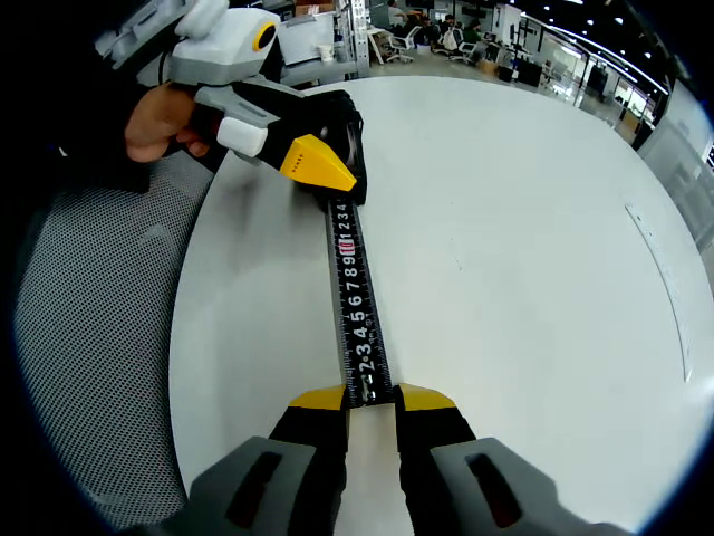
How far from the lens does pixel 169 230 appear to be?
19.6 centimetres

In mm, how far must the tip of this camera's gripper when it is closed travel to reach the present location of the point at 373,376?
20

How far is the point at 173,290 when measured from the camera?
192 millimetres

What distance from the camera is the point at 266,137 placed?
0.123 m

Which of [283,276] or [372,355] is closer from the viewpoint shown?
[372,355]

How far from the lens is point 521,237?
16.6 centimetres

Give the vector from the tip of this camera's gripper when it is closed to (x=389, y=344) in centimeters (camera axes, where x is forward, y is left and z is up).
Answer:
(1.2, -1.0, 2.0)

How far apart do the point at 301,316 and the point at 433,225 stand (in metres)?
0.119

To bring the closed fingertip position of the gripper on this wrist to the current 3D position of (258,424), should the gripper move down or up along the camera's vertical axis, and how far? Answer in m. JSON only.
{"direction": "down", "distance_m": 0.034}

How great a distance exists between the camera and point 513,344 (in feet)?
0.421

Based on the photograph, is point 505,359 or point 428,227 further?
point 428,227

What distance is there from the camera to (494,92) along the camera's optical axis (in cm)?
35.9

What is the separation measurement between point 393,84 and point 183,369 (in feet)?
1.799

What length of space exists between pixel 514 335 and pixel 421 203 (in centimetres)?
12.6

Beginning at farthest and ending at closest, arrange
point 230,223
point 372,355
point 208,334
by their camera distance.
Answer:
point 230,223 → point 208,334 → point 372,355

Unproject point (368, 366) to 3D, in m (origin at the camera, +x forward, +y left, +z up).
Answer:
(0.112, -0.001, -0.046)

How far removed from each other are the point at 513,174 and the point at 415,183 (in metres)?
0.118

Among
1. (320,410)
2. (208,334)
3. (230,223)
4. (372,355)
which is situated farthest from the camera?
(230,223)

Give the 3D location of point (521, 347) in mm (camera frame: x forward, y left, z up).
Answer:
(126, -102, -48)

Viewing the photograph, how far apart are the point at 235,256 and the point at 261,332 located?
0.249ft

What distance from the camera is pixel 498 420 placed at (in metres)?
0.107

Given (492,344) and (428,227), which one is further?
(428,227)

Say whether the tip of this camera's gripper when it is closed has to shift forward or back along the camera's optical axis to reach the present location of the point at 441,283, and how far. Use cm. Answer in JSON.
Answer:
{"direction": "forward", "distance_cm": 2.8}

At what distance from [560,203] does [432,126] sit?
18.5 centimetres

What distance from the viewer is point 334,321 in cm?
14.7

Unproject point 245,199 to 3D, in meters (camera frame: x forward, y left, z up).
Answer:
(0.215, 0.126, 0.078)

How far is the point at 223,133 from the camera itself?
4.44 inches
